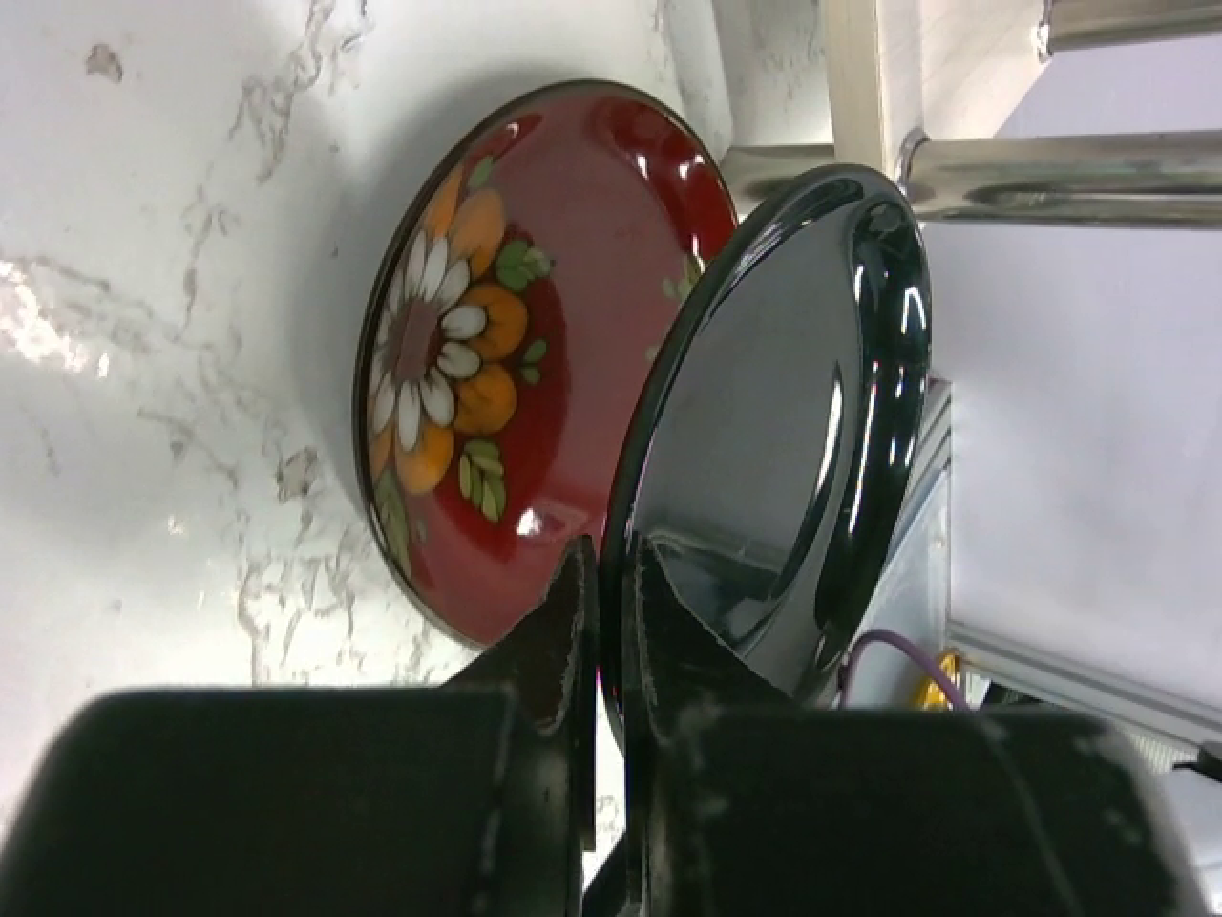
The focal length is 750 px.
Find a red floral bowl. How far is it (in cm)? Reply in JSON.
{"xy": [545, 258], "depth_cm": 19.8}
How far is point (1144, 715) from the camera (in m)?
0.62
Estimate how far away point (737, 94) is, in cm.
26.4
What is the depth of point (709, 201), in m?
0.23
